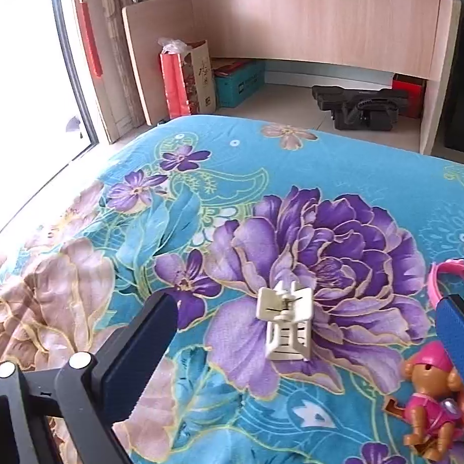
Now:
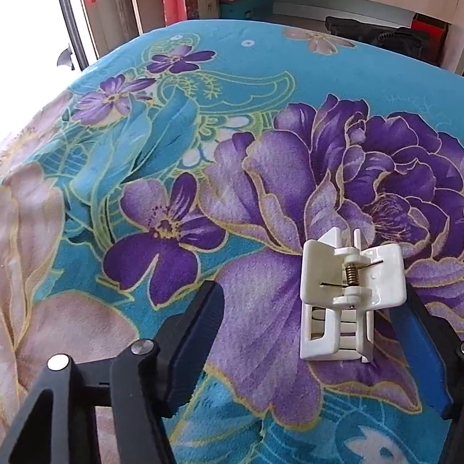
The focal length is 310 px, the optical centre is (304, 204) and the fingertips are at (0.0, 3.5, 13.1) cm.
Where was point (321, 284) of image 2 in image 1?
[268, 309]
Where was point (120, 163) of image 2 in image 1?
[150, 241]
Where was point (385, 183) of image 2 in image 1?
[326, 250]
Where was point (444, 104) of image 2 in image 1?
[381, 181]
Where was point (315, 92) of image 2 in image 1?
[283, 183]
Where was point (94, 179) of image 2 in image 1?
[133, 253]
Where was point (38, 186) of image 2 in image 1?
[91, 255]
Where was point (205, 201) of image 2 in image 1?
[208, 268]
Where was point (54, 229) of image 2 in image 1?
[107, 285]
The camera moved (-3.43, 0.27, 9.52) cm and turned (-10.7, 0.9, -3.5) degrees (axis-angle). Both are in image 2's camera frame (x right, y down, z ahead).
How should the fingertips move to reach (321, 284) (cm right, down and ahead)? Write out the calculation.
In image 1: (268, 309)
Lens distortion: small
Without the rotation = (268, 309) rotated by (10.7, -0.9, 3.5) degrees = (260, 245)
Shift in x = 260 - 321 = -61 px
Pixels from centre = 260 - 304 = -44 px
Depth = (focal length * move right - pixels from centre * move ahead) / shift = (310 * (-3.43) - (-44) * 9.52) / (-61) = (-1063.3 - (-418.88)) / (-61) = -644.42 / (-61) = 10.6 cm
Right of the camera = (x - centre x) * depth / focal length = (321 - 304) * 10.6 / 310 = 0.6 cm
Down from the camera = (y - centre y) * depth / focal length = (284 - 204) * 10.6 / 310 = 2.7 cm
From the fingertips = (right, down, depth) - fingertips = (0.6, 2.7, 10.6) - (0.0, 3.5, 13.1) = (0.6, -0.8, -2.5) cm
Between the fingers? maybe
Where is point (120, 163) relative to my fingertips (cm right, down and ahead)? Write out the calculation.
In image 1: (150, 241)
Lens distortion: too large to triangulate
Depth ≈ 17.3 cm
Right of the camera ≈ -11.8 cm
Down from the camera ≈ -2.6 cm
From the fingertips = (right, down, depth) - fingertips = (-11.8, -2.6, 17.3) - (0.0, 3.5, 13.1) = (-11.8, -6.1, 4.2) cm
Between the fingers? no
